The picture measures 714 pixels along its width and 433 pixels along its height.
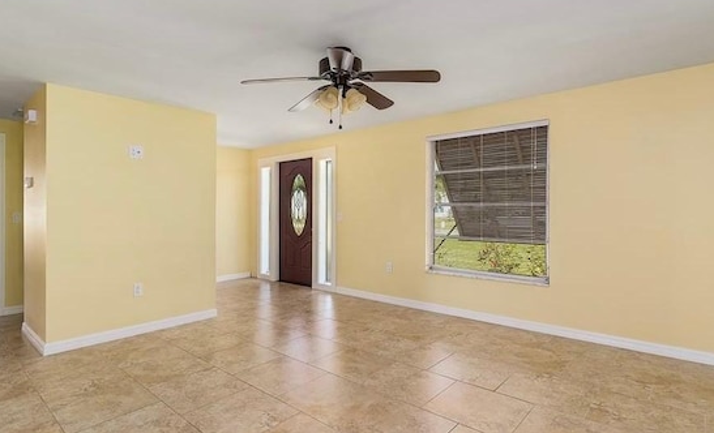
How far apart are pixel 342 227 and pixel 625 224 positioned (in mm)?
3318

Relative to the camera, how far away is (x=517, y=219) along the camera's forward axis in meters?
4.11

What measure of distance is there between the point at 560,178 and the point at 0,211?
240 inches

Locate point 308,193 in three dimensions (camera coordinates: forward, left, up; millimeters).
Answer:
(6073, 762, 362)

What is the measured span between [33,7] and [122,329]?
9.18 ft

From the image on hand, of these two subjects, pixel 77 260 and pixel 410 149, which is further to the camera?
pixel 410 149

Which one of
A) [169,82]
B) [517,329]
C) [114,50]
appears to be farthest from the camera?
[517,329]

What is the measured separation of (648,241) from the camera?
11.0 feet

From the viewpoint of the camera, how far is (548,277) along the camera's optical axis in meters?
3.88

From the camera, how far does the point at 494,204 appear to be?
425 cm

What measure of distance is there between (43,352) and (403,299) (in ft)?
11.9

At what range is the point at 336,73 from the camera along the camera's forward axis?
246 centimetres

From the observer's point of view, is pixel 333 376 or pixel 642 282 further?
pixel 642 282

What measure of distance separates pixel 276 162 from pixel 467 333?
4.14 meters

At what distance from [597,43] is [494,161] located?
1.71m

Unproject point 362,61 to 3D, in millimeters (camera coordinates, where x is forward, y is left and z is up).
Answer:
(2813, -34, 1125)

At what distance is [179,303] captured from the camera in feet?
13.5

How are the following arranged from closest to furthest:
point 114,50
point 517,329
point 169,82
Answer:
point 114,50
point 169,82
point 517,329

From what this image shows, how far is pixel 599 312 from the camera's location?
3.59 metres

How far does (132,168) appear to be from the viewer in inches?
146

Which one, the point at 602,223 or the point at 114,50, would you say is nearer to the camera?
the point at 114,50

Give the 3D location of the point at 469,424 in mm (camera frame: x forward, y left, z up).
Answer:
(2253, -627, -1168)

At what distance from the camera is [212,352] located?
3.28 metres
